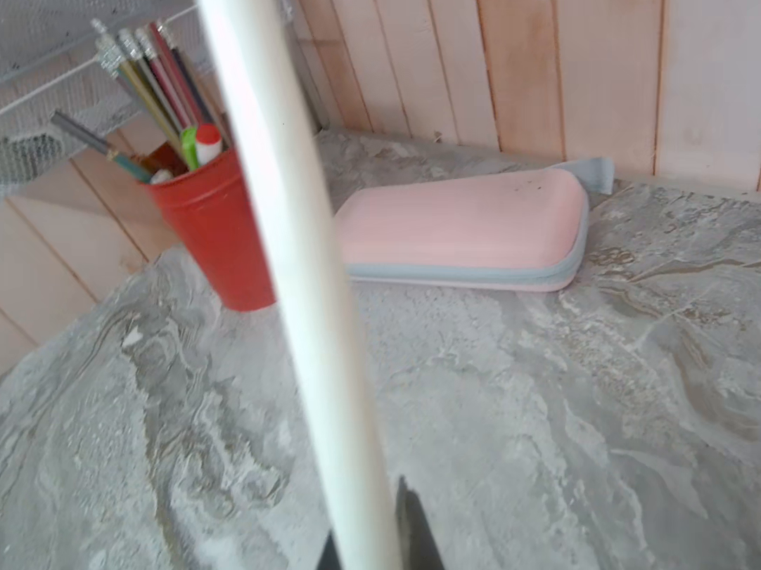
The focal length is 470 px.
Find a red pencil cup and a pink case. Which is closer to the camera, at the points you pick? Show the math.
Red pencil cup: pixel (200, 200), depth ≈ 31.4 cm
Pink case: pixel (496, 230), depth ≈ 28.4 cm
Depths: 28.4 < 31.4
Answer: pink case
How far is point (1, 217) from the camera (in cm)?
45.6
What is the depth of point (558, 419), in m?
0.225
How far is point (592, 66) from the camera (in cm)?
34.4
